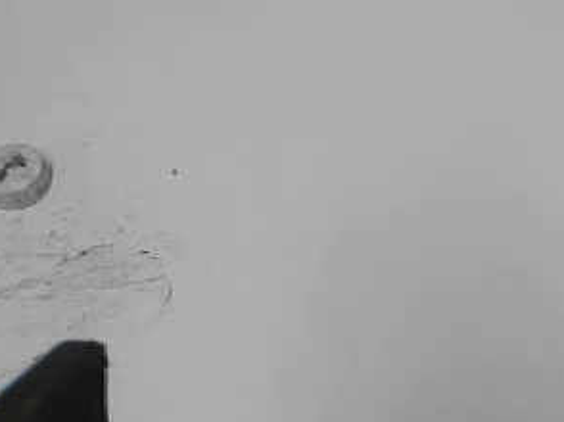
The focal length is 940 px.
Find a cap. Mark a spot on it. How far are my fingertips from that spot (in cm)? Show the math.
Where the fingertips would meet: pixel (354, 407), depth ≈ 12.1 cm
Cap: pixel (14, 175), depth ≈ 41.8 cm
Ahead = object depth - fingertip depth = 41.8 - 12.1 = 29.7 cm
Right of the fingertips ≈ -15.3 cm
Down from the fingertips ≈ -4.1 cm
Total distance = √(ahead² + right² + down²) = √(29.7² + (-15.3)² + (-4.1)²) = 33.7 cm
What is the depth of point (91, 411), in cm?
10.9
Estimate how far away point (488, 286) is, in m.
0.41
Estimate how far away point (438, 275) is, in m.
0.41
